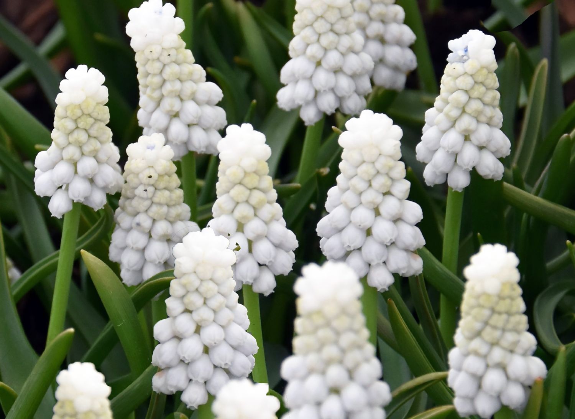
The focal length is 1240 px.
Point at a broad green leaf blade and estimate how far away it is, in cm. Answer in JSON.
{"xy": [120, 312], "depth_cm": 31.7}
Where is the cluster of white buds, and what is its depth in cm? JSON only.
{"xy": [372, 204], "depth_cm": 29.7}
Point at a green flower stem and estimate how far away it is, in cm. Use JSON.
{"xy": [450, 261], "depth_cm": 35.0}
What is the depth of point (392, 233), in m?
0.301
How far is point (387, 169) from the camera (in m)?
0.293
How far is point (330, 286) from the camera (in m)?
0.221
